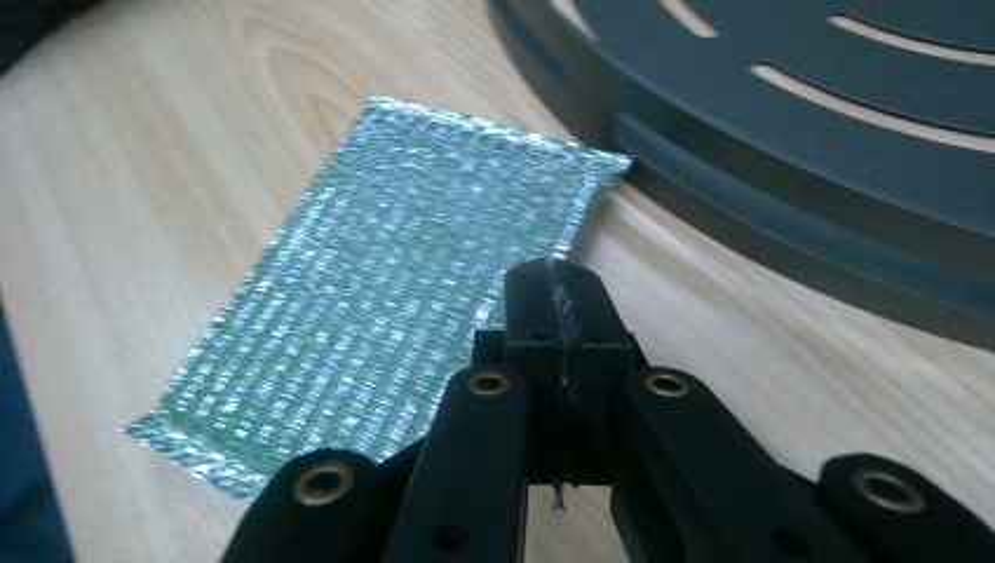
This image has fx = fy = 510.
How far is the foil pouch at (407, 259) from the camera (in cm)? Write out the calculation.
True size ≈ 13.5 cm
Opposite edges: (233, 494), (506, 127)
Apparent size = √((506 − 233)² + (494 − 127)²) = 457 px
Depth = focal length × true size ÷ apparent size = 510 × 13.5 ÷ 457 = 15.1 cm
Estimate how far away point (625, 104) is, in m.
0.146
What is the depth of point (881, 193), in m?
0.111
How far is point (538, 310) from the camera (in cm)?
8.9
